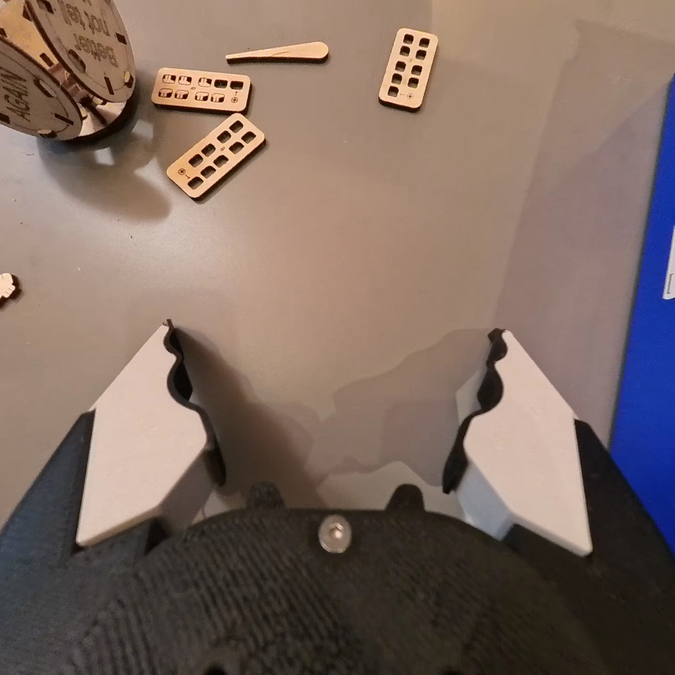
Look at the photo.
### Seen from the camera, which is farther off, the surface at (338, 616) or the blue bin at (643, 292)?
the blue bin at (643, 292)

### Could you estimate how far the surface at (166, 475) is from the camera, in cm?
6.3 cm

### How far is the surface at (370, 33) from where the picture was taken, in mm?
174 mm

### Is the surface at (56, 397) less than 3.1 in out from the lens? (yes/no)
no

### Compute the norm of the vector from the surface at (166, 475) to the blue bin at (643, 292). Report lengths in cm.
21.1 cm

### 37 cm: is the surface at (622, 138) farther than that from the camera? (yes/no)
no

